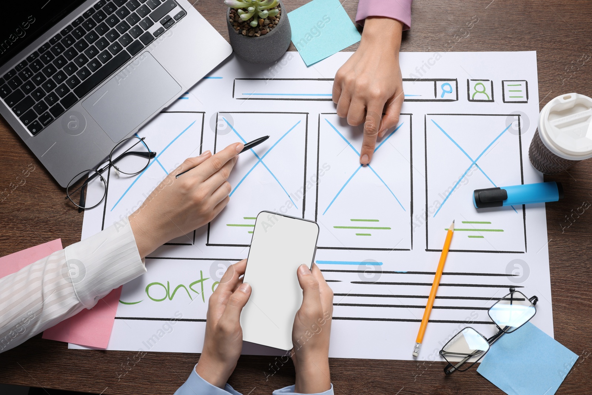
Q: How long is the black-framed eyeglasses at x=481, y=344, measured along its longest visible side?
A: 5.4 inches
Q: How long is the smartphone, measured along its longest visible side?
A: 6.1 inches
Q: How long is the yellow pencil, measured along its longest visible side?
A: 6.7 inches
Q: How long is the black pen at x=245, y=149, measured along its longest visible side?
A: 5.2 inches
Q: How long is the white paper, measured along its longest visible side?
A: 23.1 inches
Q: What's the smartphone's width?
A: 2.5 inches
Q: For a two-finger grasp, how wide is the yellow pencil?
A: 0.2 inches
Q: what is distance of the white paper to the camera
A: 23.4 inches
